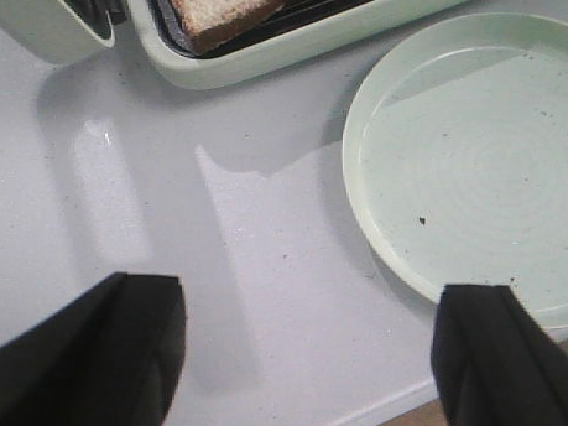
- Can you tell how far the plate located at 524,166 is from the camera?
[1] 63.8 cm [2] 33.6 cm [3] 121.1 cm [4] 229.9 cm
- [2] 33.6 cm
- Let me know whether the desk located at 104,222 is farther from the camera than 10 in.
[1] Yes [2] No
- [1] Yes
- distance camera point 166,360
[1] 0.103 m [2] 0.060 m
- [1] 0.103 m
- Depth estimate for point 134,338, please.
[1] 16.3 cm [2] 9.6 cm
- [2] 9.6 cm
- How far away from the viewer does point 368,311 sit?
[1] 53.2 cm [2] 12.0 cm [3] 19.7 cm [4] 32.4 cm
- [4] 32.4 cm
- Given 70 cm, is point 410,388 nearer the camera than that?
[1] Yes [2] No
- [1] Yes
